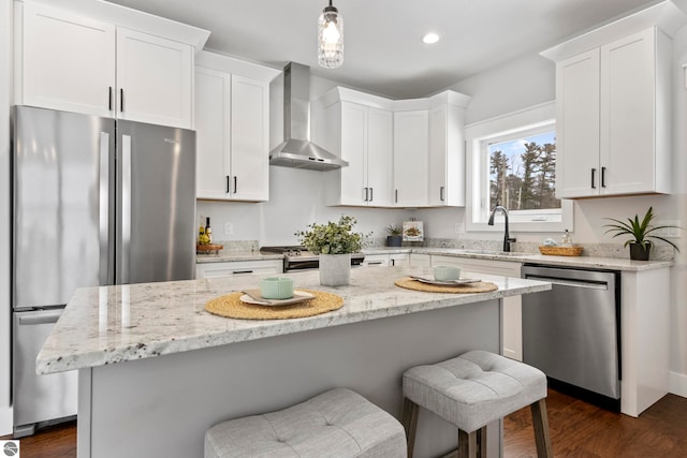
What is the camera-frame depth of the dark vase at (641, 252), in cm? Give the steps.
Opposite edges: (628, 246), (651, 246)
Real size across the view ≈ 16.3 cm
Size in pixels = 651 - 628 = 23 px
Focal length ≈ 380 px
Depth = focal length × real size / size in pixels = 380 × 16.3 / 23 = 269.3 cm
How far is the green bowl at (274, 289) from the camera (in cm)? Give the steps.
Opposite edges: (259, 287), (294, 287)
Real size across the view ≈ 11.0 cm
Size in pixels = 294 - 259 = 35 px
Depth = focal length × real size / size in pixels = 380 × 11.0 / 35 = 119.4 cm
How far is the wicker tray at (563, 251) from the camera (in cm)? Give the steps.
Opposite edges: (539, 250), (583, 250)
Real size across the view ≈ 36.0 cm
Size in pixels = 583 - 539 = 44 px
Depth = focal length × real size / size in pixels = 380 × 36.0 / 44 = 310.9 cm
